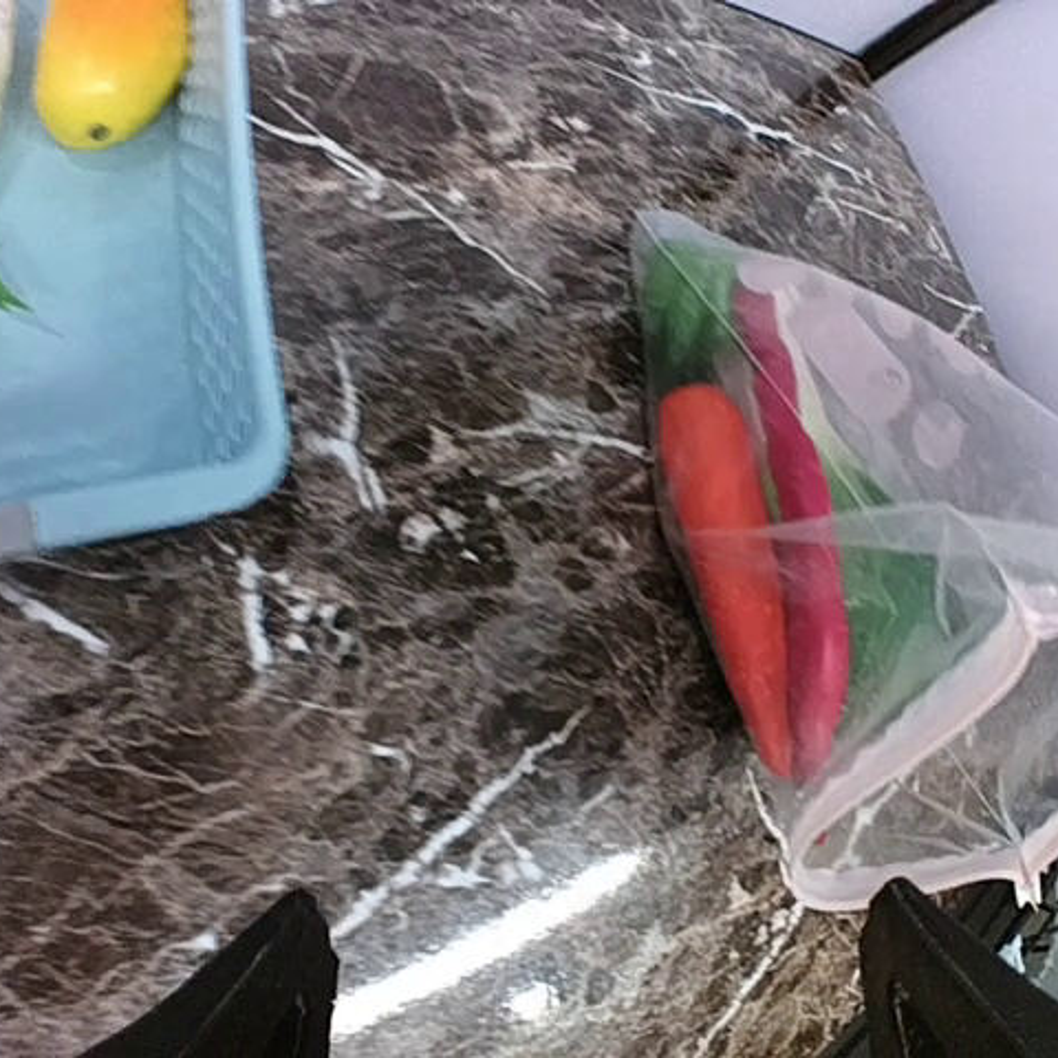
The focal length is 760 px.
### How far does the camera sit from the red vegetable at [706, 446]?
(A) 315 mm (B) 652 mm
(A)

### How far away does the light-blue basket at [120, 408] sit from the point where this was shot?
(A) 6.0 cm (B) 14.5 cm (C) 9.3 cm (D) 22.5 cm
(D)

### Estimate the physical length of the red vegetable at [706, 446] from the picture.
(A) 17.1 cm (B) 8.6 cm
(A)

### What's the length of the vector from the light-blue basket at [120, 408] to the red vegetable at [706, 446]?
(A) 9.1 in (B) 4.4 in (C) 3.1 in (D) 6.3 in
(A)

